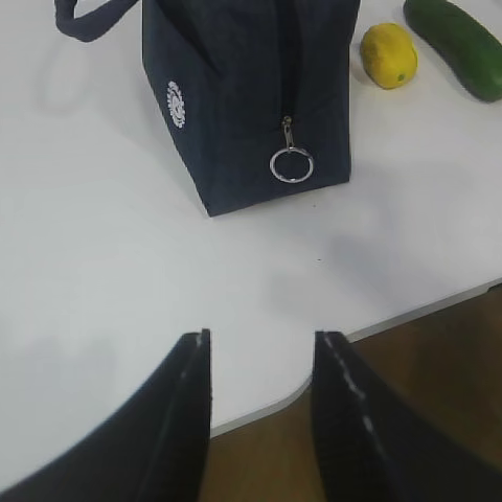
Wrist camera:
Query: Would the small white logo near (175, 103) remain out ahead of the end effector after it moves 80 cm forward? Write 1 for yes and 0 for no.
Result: 0
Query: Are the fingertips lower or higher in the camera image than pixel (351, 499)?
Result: higher
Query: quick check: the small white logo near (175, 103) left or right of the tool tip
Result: left
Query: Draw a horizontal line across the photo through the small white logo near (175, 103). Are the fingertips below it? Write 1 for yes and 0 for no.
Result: 1
